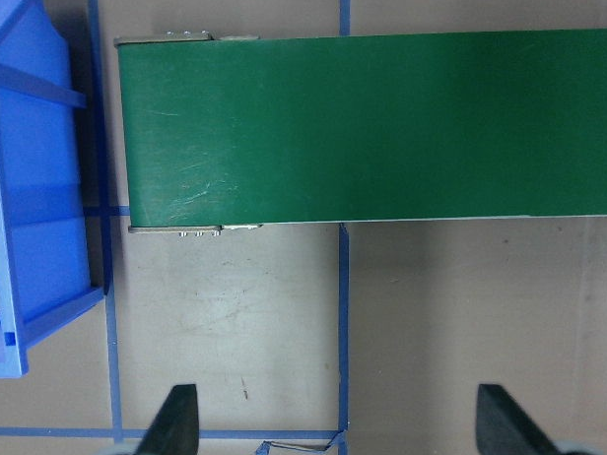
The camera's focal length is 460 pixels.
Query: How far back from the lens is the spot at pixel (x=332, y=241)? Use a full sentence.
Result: Measured from the camera, the spot at pixel (x=332, y=241) is 45 cm away.
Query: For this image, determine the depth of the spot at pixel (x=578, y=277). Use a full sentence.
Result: The distance from the camera to the spot at pixel (x=578, y=277) is 45 cm.
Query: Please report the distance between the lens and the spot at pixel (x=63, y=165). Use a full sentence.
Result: The spot at pixel (x=63, y=165) has a depth from the camera of 42 cm.
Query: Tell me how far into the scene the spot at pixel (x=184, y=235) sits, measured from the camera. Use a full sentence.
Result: The spot at pixel (x=184, y=235) has a depth from the camera of 45 cm.
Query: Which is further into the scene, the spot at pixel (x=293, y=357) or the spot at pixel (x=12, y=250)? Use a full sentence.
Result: Looking at the spot at pixel (x=293, y=357) and the spot at pixel (x=12, y=250), the one further back is the spot at pixel (x=293, y=357).
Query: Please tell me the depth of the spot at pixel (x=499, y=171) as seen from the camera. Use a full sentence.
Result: The depth at the spot at pixel (x=499, y=171) is 38 cm.
